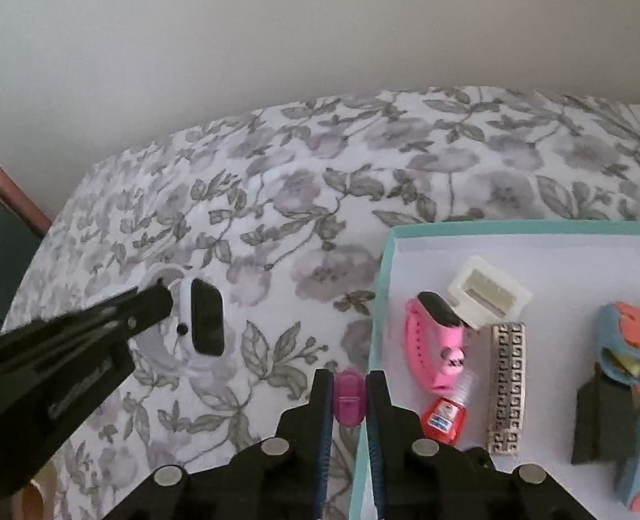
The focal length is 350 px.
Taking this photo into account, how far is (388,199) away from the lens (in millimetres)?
313

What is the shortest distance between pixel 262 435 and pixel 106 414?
0.667 ft

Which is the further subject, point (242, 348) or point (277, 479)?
point (242, 348)

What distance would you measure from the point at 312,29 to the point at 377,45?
0.094 metres

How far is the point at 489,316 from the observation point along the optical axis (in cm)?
19.8

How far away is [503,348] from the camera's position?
0.574 feet

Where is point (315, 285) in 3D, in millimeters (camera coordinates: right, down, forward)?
(-4, 21, 293)

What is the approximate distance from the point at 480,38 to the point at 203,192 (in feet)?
1.361

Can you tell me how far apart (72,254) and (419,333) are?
0.612m

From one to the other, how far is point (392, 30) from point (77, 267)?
0.602m

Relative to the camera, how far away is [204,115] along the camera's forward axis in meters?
0.591

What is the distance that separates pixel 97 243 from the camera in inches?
19.71

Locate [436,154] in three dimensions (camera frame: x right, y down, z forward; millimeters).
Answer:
(117, -109, 329)

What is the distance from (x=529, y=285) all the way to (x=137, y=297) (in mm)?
251

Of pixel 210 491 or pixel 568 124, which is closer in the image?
pixel 210 491

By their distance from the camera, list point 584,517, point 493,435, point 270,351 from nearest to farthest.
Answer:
1. point 584,517
2. point 493,435
3. point 270,351

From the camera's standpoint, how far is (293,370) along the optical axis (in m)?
0.257

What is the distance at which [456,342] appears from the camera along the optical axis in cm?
17.6

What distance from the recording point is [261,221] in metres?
0.361

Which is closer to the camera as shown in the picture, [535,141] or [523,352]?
[523,352]

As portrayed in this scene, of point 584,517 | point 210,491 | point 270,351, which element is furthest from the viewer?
point 270,351

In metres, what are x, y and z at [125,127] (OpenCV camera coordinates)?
(-0.444, -0.307, 0.665)

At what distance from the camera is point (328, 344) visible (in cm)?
25.9
